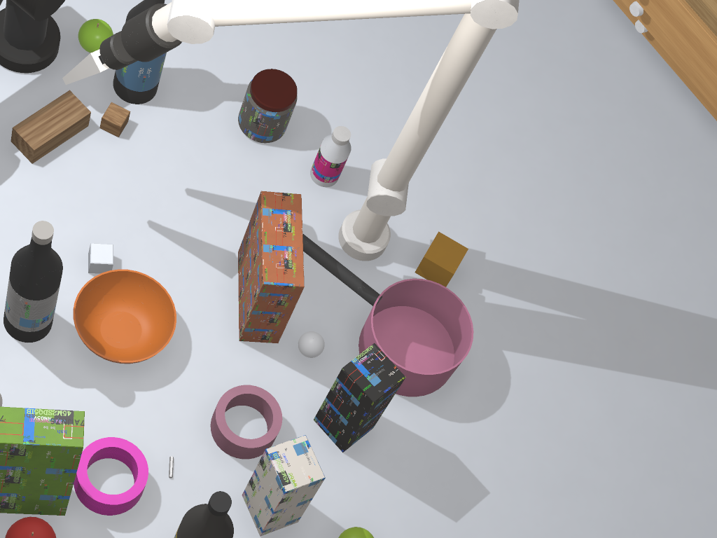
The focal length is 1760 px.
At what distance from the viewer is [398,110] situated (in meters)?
3.113

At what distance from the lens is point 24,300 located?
262.0cm

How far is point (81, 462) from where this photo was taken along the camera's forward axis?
103.42 inches

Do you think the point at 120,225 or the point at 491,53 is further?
the point at 491,53

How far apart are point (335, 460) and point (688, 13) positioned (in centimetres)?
97.2

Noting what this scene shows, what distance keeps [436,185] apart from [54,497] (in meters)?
0.898

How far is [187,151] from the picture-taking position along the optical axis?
2972 millimetres

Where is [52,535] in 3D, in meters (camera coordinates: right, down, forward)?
(-0.444, 0.387, 2.558)

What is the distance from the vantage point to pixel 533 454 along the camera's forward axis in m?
2.865

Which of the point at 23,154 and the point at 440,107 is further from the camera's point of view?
the point at 23,154

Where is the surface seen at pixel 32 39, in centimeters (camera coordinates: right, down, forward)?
(-54.1, -38.1, 292.5)

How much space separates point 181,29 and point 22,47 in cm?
63.7

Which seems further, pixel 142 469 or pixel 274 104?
pixel 274 104

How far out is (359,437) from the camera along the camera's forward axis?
2.786 meters

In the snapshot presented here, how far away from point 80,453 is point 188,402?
372 millimetres

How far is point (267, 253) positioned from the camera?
2.681 m

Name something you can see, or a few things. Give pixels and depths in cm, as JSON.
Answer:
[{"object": "block", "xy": [441, 260], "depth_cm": 292.4}]

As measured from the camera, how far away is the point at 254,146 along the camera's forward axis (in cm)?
300.8
